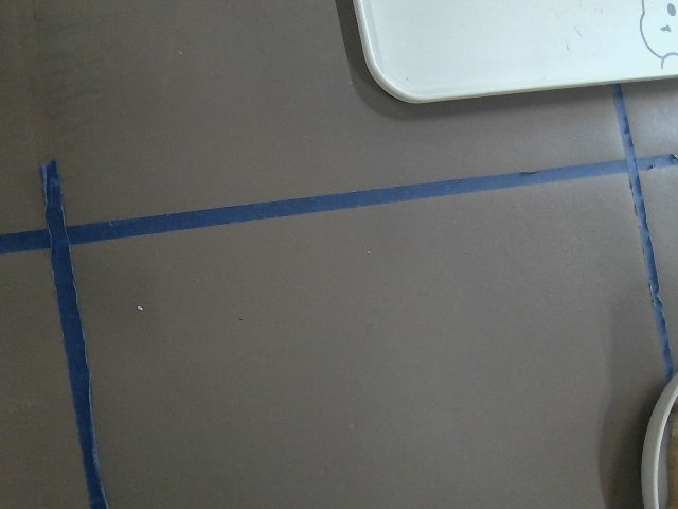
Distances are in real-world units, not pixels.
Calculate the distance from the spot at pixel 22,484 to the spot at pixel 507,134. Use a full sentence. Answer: The spot at pixel 22,484 and the spot at pixel 507,134 sit about 35.6 cm from each other.
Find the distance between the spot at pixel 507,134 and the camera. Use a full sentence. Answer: The camera is separated from the spot at pixel 507,134 by 34.8 cm.
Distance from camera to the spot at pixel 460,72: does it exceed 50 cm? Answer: nope
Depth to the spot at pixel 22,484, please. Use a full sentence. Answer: The spot at pixel 22,484 sits 24.2 cm from the camera.
